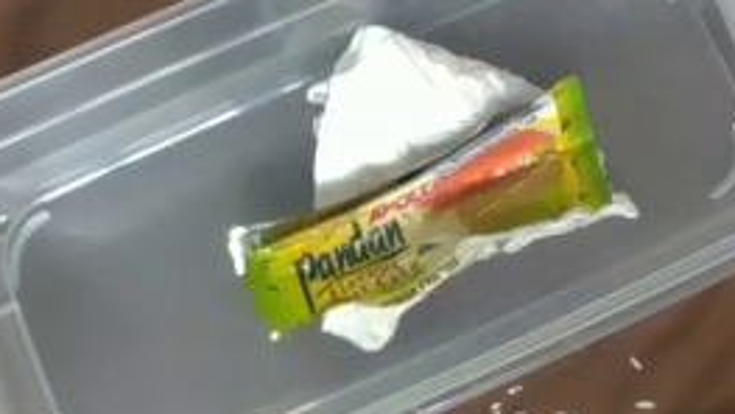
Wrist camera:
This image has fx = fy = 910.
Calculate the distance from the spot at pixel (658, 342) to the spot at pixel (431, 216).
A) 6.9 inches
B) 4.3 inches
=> B
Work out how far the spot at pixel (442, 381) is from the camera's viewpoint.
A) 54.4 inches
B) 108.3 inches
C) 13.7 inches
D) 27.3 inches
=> C
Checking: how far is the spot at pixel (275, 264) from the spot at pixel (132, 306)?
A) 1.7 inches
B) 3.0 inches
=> B
